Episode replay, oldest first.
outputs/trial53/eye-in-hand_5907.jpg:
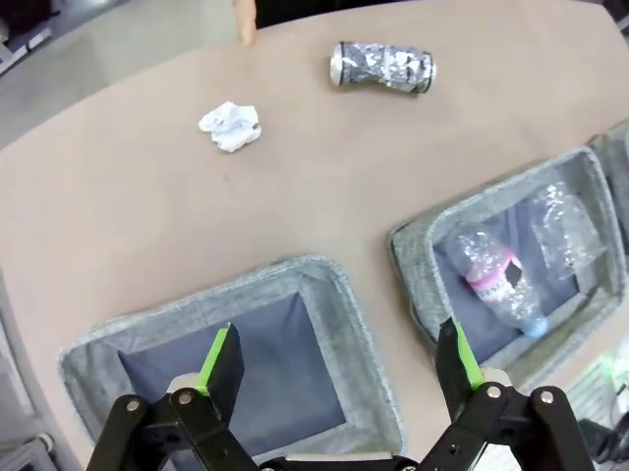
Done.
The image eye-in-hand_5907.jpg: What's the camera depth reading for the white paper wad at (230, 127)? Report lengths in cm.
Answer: 35.7 centimeters.
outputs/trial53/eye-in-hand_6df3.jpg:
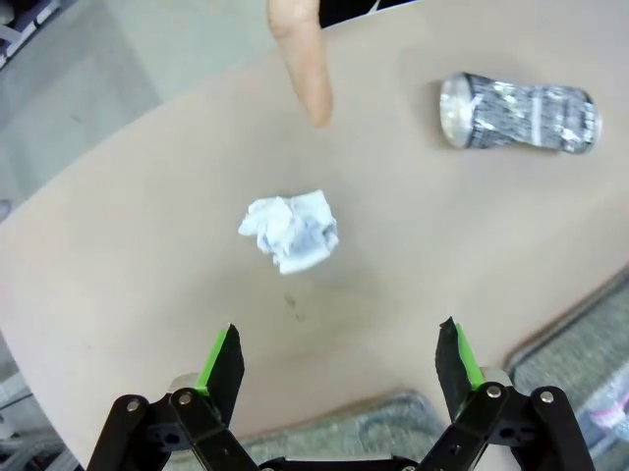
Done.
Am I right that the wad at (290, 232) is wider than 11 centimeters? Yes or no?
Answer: No.
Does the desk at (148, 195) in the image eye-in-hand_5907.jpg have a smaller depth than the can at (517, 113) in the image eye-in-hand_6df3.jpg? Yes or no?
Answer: No.
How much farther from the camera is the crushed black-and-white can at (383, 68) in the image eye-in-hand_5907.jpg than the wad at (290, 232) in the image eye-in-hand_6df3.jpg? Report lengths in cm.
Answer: 12.4 centimeters.
